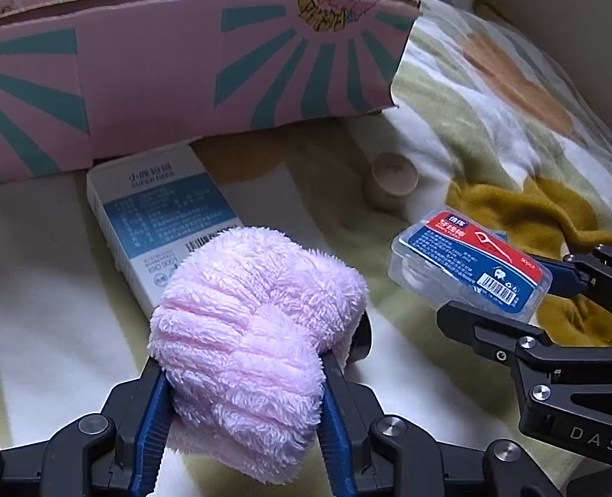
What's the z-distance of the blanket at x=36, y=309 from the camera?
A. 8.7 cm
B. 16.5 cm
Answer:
B.
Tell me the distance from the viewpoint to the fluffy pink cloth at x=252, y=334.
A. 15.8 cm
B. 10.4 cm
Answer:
B.
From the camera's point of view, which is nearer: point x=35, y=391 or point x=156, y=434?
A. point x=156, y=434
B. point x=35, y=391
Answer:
A.
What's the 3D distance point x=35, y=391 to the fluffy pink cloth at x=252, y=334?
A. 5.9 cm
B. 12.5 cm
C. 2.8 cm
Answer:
B.
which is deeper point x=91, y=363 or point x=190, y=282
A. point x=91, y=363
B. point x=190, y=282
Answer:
A.
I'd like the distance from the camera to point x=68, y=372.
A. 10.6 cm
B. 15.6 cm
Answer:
B.
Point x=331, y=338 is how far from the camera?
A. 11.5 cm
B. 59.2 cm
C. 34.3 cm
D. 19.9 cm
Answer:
A.
